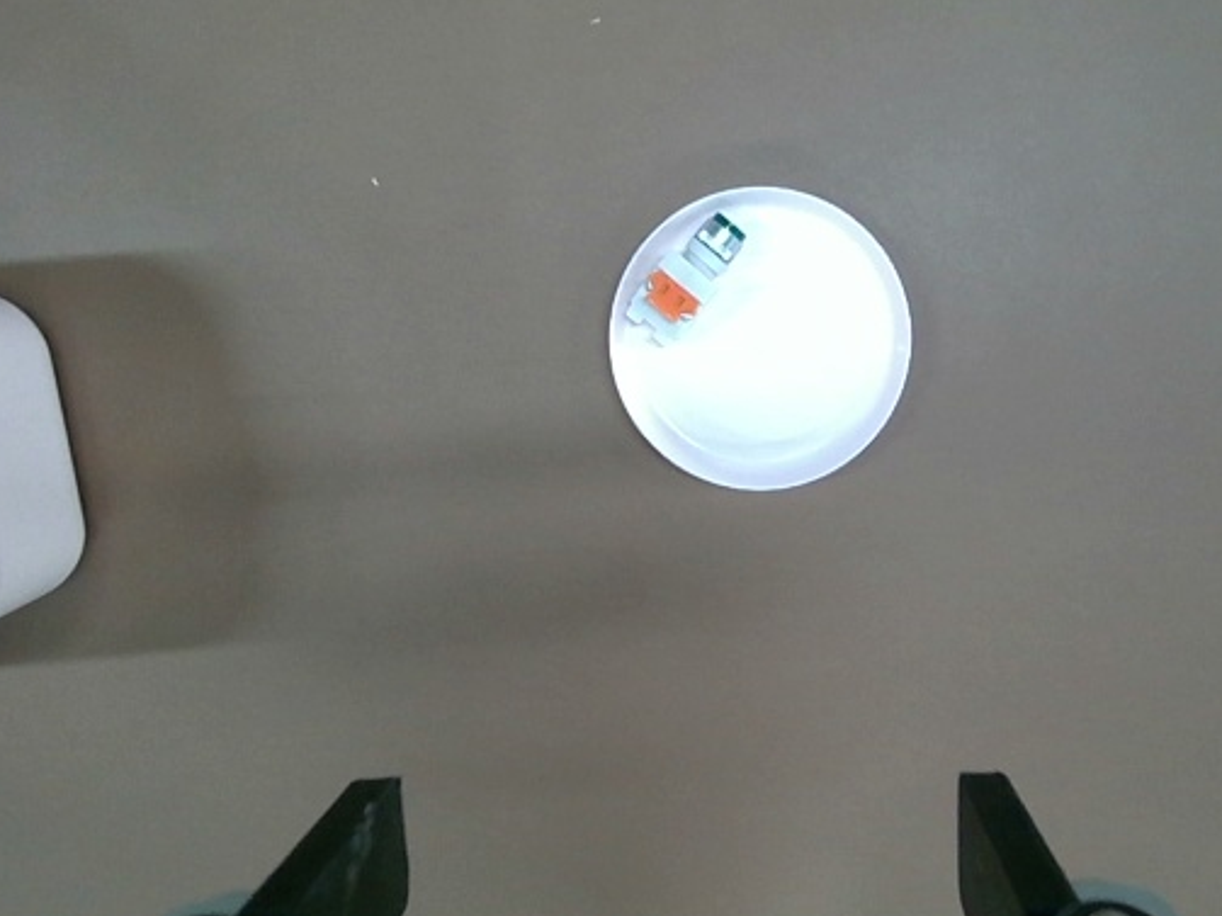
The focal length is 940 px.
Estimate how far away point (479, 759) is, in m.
0.631
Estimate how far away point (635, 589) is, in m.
0.615
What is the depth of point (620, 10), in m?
0.563
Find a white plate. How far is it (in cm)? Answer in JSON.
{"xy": [783, 375], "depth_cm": 59.3}
